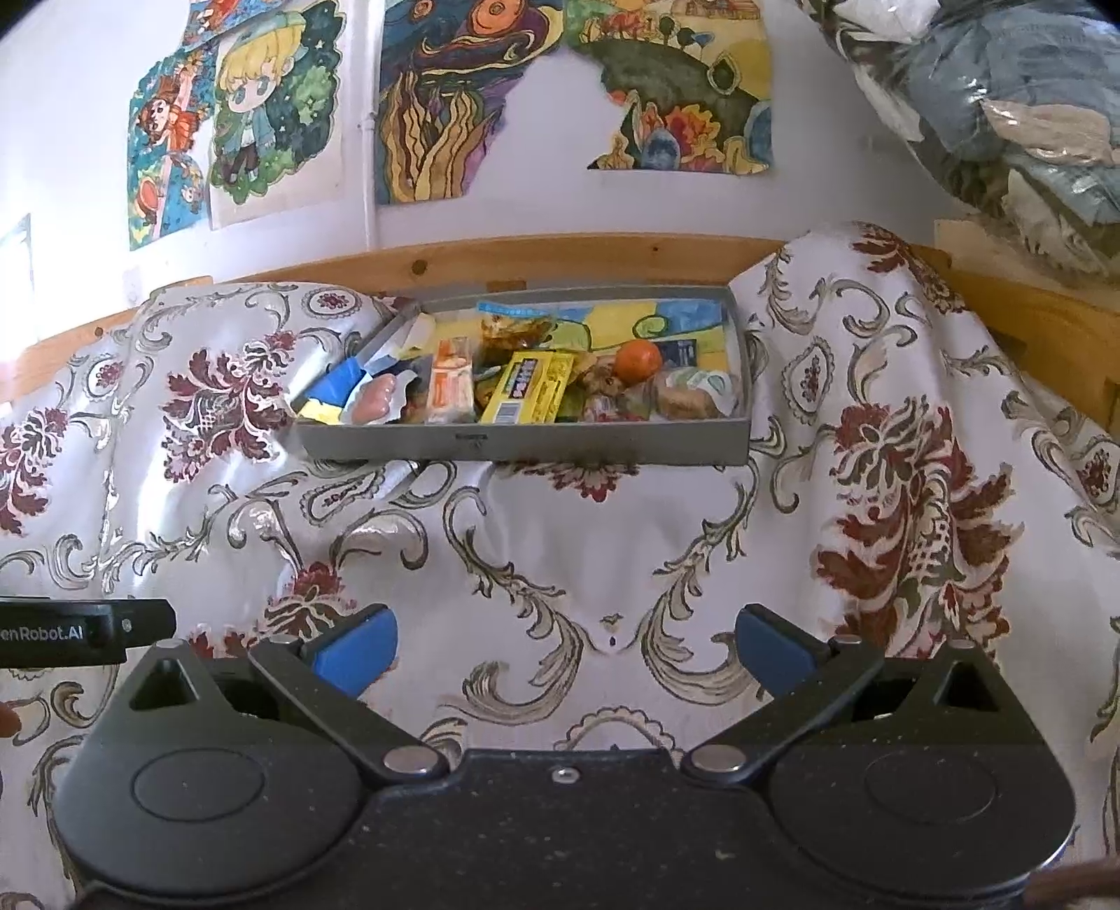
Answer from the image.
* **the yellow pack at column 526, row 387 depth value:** 38.2 centimetres
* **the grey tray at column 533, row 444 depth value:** 34.8 centimetres
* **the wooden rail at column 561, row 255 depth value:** 57.0 centimetres
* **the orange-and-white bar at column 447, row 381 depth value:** 40.7 centimetres
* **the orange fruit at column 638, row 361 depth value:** 37.9 centimetres
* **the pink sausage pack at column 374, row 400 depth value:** 42.1 centimetres
